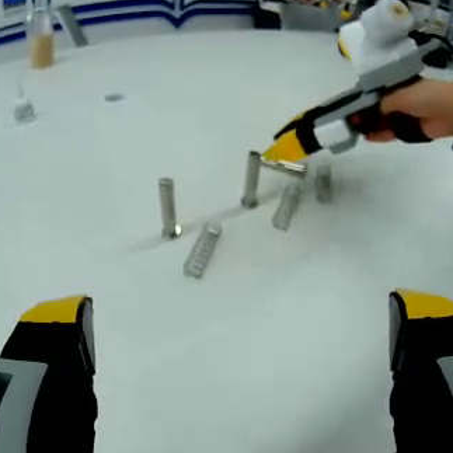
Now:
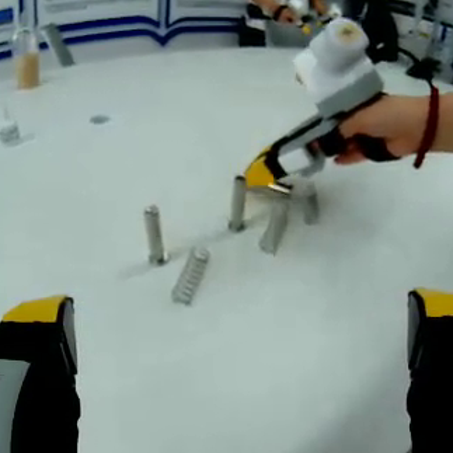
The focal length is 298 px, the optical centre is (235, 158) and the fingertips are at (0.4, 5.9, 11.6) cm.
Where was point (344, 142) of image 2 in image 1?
[381, 118]
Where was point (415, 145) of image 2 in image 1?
out of view
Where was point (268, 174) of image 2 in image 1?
[298, 147]
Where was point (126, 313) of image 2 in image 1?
[138, 287]
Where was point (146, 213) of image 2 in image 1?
[160, 186]
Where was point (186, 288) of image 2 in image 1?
[198, 262]
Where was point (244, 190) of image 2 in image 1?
[258, 166]
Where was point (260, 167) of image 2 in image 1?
[290, 139]
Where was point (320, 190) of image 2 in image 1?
[335, 170]
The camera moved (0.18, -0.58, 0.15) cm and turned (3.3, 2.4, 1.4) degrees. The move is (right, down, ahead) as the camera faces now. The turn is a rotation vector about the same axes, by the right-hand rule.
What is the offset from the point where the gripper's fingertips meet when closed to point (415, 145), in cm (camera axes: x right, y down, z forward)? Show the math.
Match in image 1: out of view, so can't triangulate
Estimated depth ≈ 22.8 cm
Right of the camera ≈ 15.8 cm
Down from the camera ≈ -1.2 cm
From the fingertips = (right, down, depth) - fingertips = (15.8, -1.2, 22.8) - (0.4, 5.9, 11.6) = (15.4, -7.1, 11.2) cm
Between the fingers? no
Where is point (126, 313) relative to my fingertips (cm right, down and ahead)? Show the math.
Match in image 1: (138, 287)
Lens distortion: too large to triangulate
Estimated depth ≈ 19.3 cm
Right of the camera ≈ -8.3 cm
Down from the camera ≈ 11.7 cm
From the fingertips = (right, down, depth) - fingertips = (-8.3, 11.7, 19.3) - (0.4, 5.9, 11.6) = (-8.7, 5.8, 7.7) cm
Between the fingers? no
